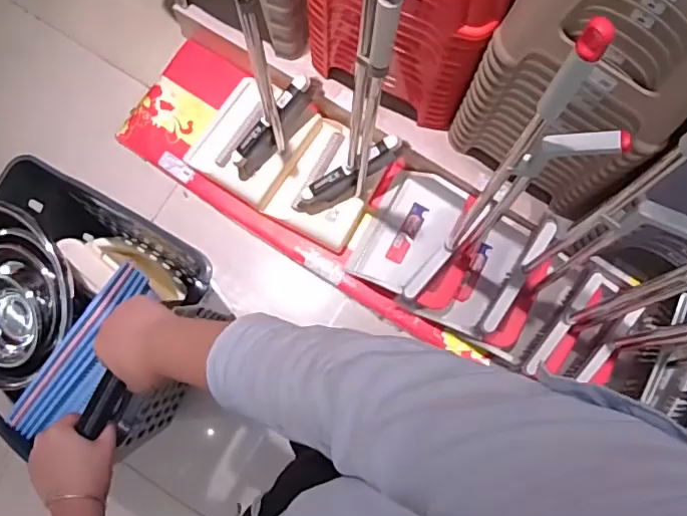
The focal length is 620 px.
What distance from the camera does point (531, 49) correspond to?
869 mm

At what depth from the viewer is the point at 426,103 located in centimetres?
122.3

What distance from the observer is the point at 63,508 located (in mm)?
489

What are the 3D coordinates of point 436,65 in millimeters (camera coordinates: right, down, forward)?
(166, -341, 1064)

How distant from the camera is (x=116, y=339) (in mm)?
520

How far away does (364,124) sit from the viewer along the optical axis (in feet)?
3.168

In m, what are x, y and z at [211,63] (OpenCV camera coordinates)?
(-0.345, -0.493, 1.519)

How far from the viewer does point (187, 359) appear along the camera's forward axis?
50.8cm

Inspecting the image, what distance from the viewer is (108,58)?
1509 mm

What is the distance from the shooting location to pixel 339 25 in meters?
1.110

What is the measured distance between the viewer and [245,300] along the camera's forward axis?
1.447m

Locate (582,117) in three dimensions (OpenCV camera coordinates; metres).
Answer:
(0.380, -0.219, 0.919)

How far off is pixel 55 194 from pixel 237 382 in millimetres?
879
